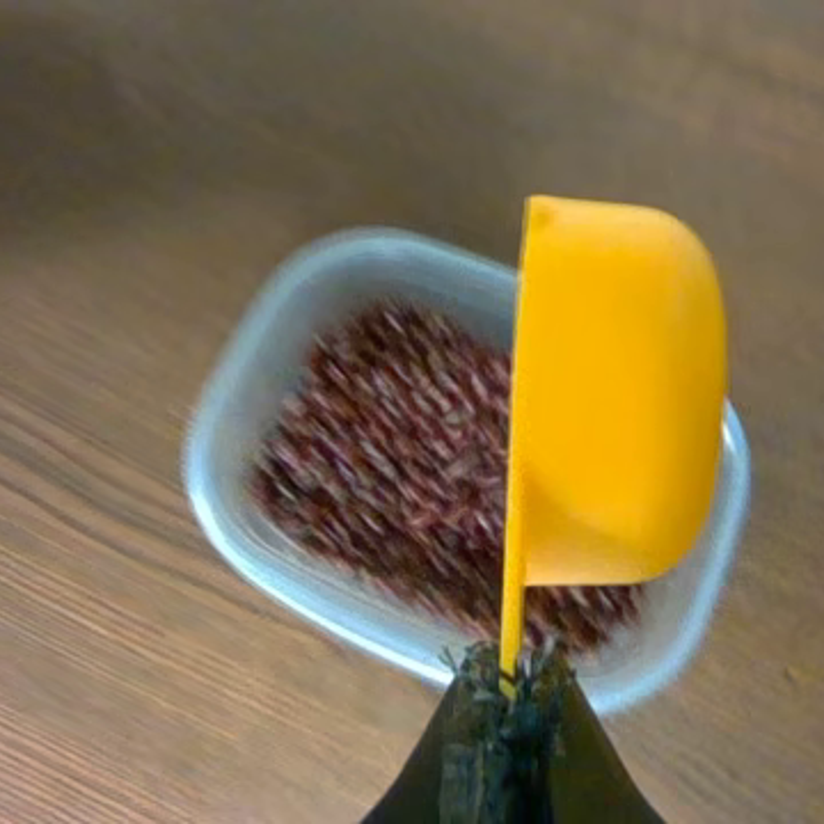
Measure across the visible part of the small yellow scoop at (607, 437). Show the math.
True span ≈ 2.9 cm
Opposite edges: (512, 433), (720, 443)
Span in the image = √((720 - 512)² + (443 - 433)²) = 208 px
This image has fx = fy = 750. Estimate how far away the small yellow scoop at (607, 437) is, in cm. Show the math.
Depth = focal length · true span / span in the image = 750 · 2.9 / 208 = 10.5 cm
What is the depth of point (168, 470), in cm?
28.4
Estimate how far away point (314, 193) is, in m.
0.321
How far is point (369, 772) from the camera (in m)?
0.263
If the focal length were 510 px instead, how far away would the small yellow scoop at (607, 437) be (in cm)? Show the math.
Depth = focal length · true span / span in the image = 510 · 2.9 / 208 = 7.1 cm
